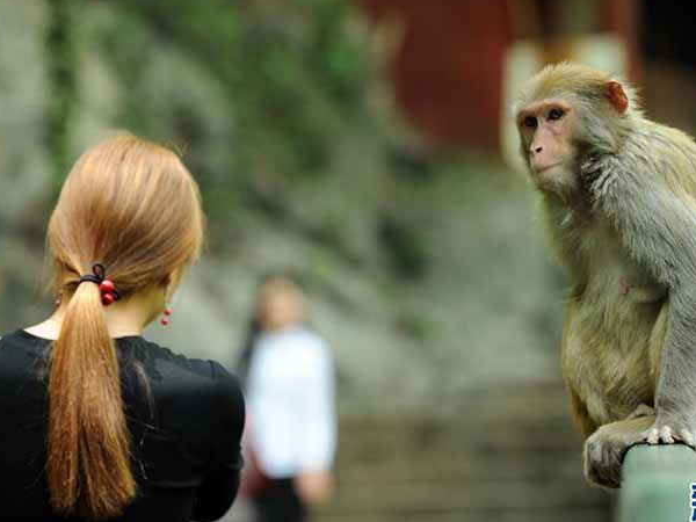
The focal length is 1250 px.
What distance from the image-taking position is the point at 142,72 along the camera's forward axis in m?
11.8

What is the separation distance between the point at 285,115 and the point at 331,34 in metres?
1.23

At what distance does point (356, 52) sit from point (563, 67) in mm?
10906

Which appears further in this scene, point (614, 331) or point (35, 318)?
point (35, 318)

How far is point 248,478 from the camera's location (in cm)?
619

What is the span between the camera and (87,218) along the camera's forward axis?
246 cm

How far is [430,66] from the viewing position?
50.5 feet

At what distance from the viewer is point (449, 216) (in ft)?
47.6

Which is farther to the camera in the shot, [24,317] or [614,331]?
[24,317]

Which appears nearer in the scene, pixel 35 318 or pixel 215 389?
pixel 215 389

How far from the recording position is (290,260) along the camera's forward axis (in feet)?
40.7

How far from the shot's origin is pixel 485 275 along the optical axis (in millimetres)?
13970

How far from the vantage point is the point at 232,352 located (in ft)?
34.0

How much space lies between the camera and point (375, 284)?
43.4 feet

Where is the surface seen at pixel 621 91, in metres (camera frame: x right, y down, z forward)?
(0.72, -0.45, 3.27)

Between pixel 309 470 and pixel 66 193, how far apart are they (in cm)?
418

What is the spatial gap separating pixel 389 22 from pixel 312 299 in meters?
4.62

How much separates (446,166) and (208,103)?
3729mm

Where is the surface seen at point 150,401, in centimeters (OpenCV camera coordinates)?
(-37, 27, 237)

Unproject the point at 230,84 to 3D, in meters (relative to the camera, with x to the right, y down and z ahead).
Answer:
(-1.21, -1.82, 12.89)

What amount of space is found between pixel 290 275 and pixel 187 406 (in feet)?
30.0

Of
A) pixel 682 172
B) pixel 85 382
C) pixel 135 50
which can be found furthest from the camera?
pixel 135 50

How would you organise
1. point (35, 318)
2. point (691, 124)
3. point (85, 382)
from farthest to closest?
point (691, 124), point (35, 318), point (85, 382)
